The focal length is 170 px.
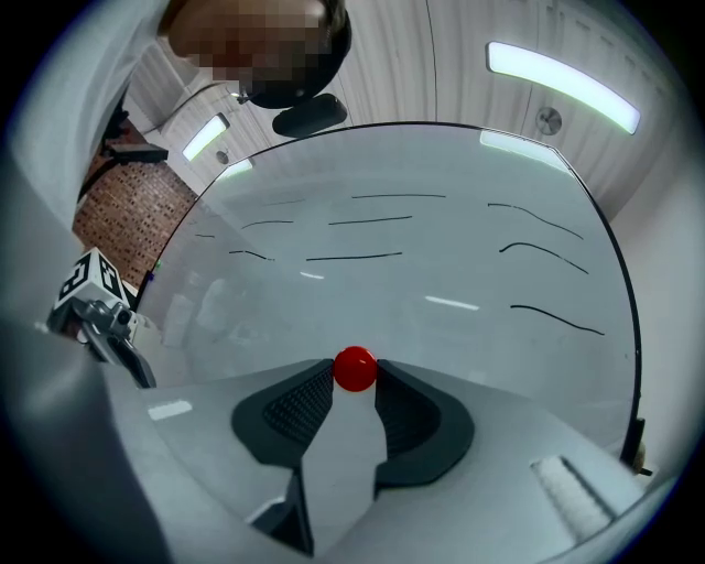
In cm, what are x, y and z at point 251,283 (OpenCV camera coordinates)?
(-14.5, 0.6, 21.3)

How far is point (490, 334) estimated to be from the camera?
0.121m

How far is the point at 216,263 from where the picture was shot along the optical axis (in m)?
0.262

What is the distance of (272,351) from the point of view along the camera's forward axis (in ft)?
0.535

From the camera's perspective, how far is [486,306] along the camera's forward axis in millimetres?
132

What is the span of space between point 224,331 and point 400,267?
0.804 feet

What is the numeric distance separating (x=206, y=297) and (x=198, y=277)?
78 millimetres

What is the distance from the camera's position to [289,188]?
0.989ft

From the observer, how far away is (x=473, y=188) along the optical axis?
19.4 centimetres

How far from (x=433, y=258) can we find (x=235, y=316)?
0.850ft

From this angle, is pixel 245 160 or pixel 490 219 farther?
pixel 245 160

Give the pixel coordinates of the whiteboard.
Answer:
(440, 275)

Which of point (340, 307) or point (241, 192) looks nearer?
point (340, 307)

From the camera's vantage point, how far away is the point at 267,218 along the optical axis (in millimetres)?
273

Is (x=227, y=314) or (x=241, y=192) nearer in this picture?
(x=227, y=314)

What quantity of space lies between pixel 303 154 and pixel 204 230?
338 millimetres

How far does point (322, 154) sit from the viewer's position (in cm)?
34.3

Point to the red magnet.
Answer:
(355, 368)

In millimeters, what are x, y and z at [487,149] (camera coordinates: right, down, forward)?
(273, -268, 232)
